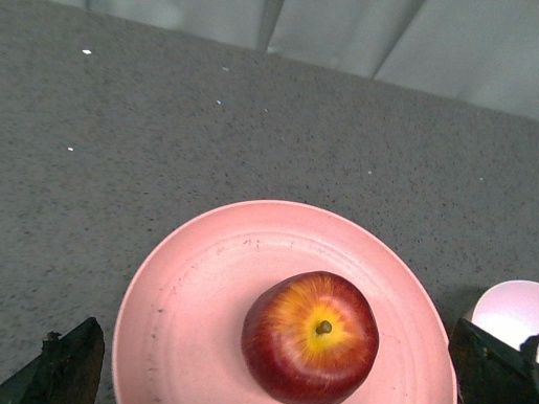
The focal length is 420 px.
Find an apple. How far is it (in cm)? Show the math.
Position in the image: (310, 332)
Edges: (250, 372), (372, 311)
Size in pixels = √((372 - 250)² + (372 - 311)²) = 136 px
True size ≈ 7.6 cm
Distance = focal length × true size / size in pixels = 420 × 7.6 / 136 = 23.5 cm
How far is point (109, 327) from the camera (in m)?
0.28
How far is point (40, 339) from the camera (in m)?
0.27
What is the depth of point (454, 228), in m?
0.39
